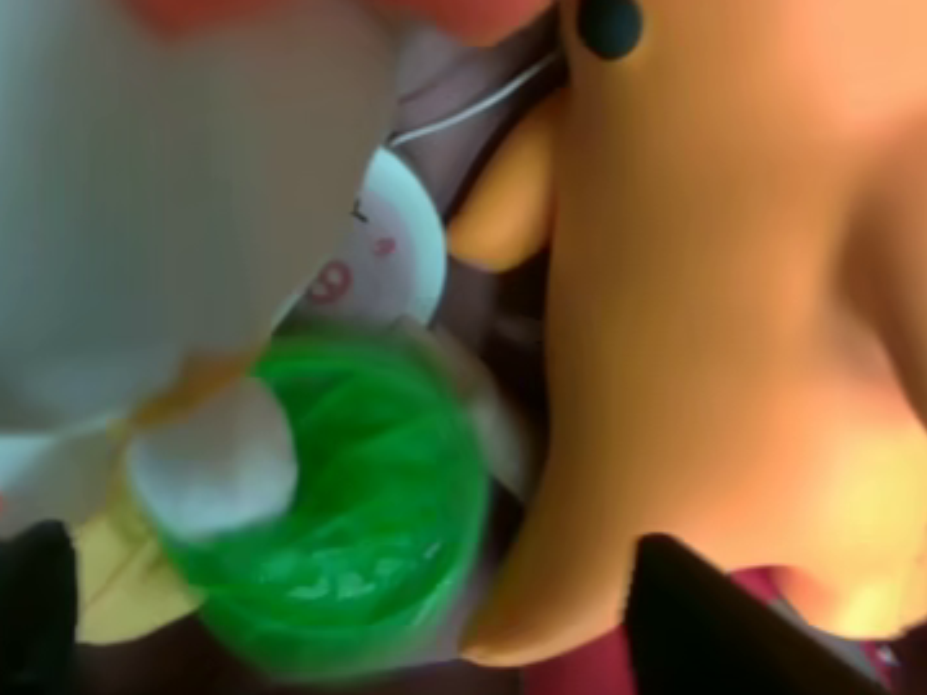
Question: Sighting down the gripper, is the orange dinosaur toy within 1.4 inches of that line? Write 1 for yes and 0 for no.
Answer: 0

